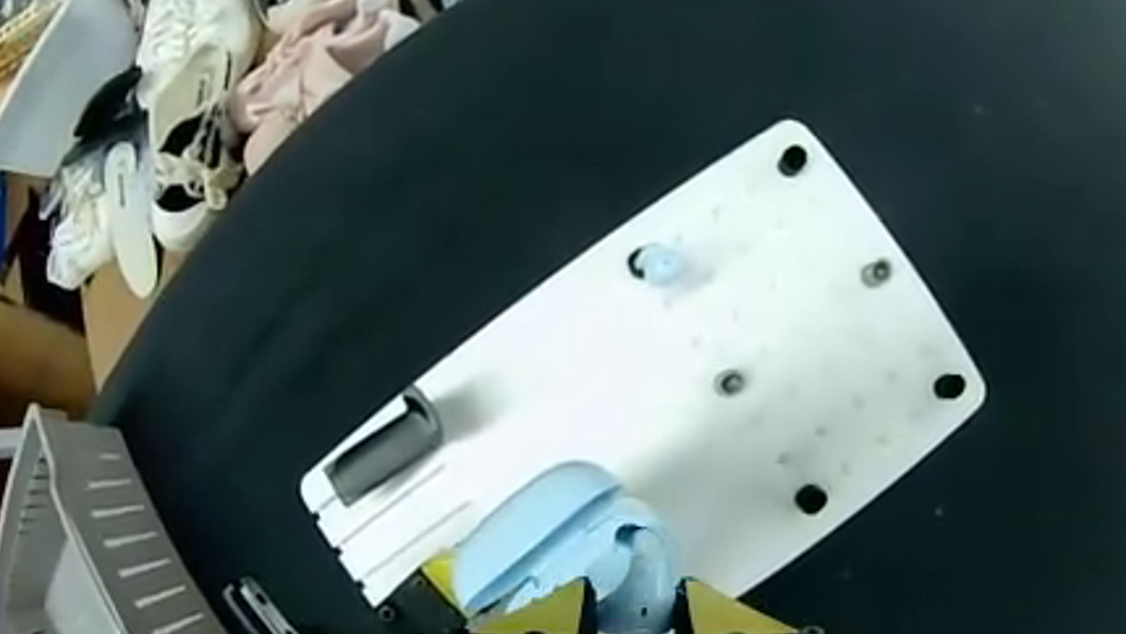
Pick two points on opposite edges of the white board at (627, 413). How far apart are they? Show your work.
True size: about 15.8 cm
Edges: (537, 289), (753, 586)
Size in pixels = sqrt((753 - 537)^2 + (586 - 289)^2) = 367 px
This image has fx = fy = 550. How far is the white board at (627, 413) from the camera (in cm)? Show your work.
Distance = focal length * true size / size in pixels = 550 * 15.8 / 367 = 23.7 cm
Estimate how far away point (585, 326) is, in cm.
22.9
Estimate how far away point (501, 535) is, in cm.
11.6
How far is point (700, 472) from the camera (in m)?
0.23
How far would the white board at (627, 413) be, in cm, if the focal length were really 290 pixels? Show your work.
Distance = focal length * true size / size in pixels = 290 * 15.8 / 367 = 12.5 cm
